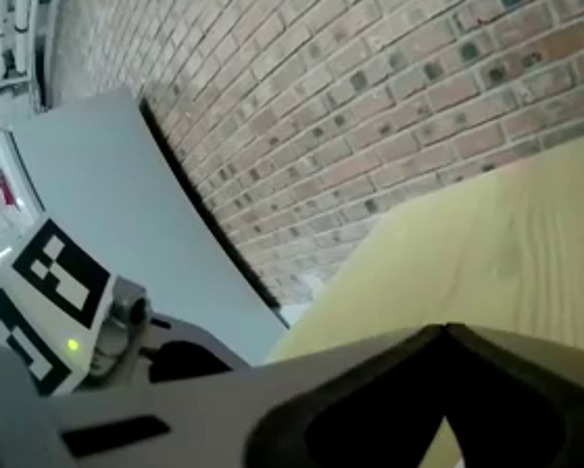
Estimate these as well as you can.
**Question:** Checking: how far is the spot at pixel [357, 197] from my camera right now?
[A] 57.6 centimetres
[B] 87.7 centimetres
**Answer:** B

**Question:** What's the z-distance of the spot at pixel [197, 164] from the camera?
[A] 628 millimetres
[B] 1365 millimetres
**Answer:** B

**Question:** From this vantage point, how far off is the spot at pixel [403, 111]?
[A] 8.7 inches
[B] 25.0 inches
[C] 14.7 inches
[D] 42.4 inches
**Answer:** B

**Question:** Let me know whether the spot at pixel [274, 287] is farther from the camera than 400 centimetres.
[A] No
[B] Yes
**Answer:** A

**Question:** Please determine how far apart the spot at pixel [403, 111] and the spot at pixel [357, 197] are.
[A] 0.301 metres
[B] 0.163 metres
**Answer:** A

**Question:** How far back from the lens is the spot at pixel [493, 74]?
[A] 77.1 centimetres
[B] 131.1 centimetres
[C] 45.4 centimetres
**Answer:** C

